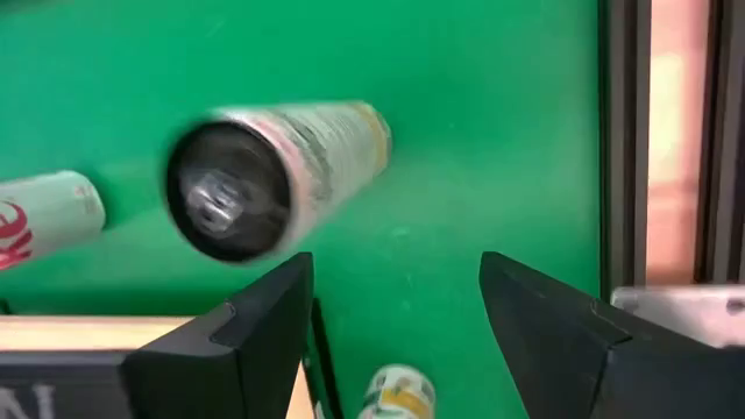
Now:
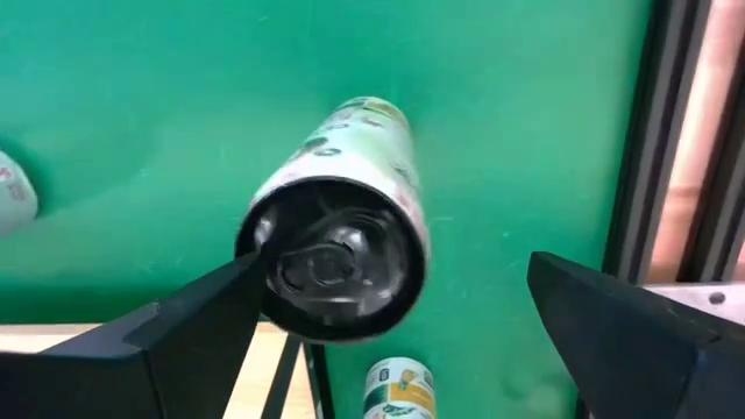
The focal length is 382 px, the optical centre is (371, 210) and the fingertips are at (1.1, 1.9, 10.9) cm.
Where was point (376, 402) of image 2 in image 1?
[370, 403]
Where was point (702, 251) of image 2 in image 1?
[710, 250]
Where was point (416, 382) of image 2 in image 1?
[410, 389]
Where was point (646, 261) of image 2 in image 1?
[641, 262]
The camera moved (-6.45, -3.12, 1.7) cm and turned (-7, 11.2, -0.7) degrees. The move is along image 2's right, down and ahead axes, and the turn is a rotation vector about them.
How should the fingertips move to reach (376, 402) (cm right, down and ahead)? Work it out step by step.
In image 1: (370, 403)
Lens distortion: small
Corrected for the turn = (370, 403) rotated by (7, -11.2, 0.7) degrees = (294, 350)
Shift in x = 294 - 376 = -82 px
Pixels from centre = 294 - 371 = -77 px
Depth = (focal length × move right - pixels from centre × move ahead) / shift = (382 × (-6.45) - (-77) × 1.7) / (-82) = (-2463.9 - (-130.9)) / (-82) = -2333 / (-82) = 28.5 cm
Right of the camera = (x - centre x) × depth / focal length = (376 - 371) × 28.5 / 382 = 0.4 cm
Down from the camera = (y - centre y) × depth / focal length = (402 - 210) × 28.5 / 382 = 14.3 cm
From the fingertips = (right, down, depth) - fingertips = (0.4, 14.3, 28.5) - (1.1, 1.9, 10.9) = (-0.7, 12.4, 17.6) cm
Would closing now pinch that exact spot? no
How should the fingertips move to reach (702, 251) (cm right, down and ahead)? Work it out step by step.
In image 1: (710, 250)
Lens distortion: small
Corrected for the turn = (710, 250) rotated by (7, -11.2, 0.7) degrees = (594, 204)
Shift in x = 594 - 702 = -108 px
Pixels from centre = 594 - 371 = 223 px
Depth = (focal length × move right - pixels from centre × move ahead) / shift = (382 × (-6.45) - 223 × 1.7) / (-108) = (-2463.9 - 379.1) / (-108) = -2843 / (-108) = 26.3 cm
Right of the camera ≈ 23.2 cm
Down from the camera ≈ 2.9 cm
From the fingertips = (right, down, depth) - fingertips = (23.2, 2.9, 26.3) - (1.1, 1.9, 10.9) = (22.1, 1.0, 15.4) cm
Would closing now pinch that exact spot? no
